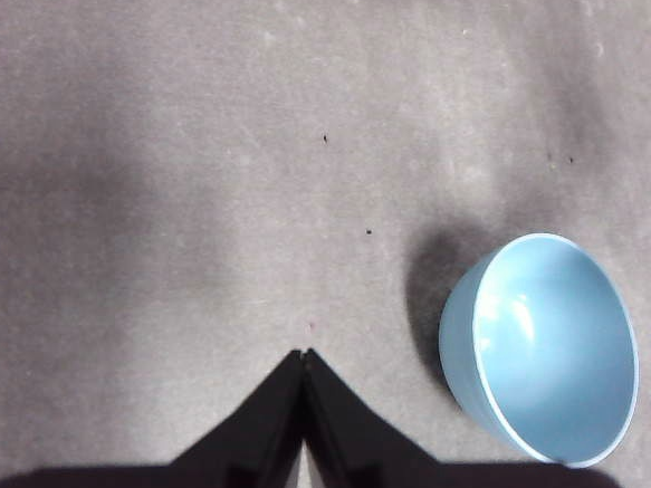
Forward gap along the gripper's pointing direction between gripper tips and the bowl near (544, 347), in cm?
approx. 17.3 cm
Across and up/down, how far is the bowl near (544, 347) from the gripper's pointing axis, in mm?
149 mm right / 89 mm down
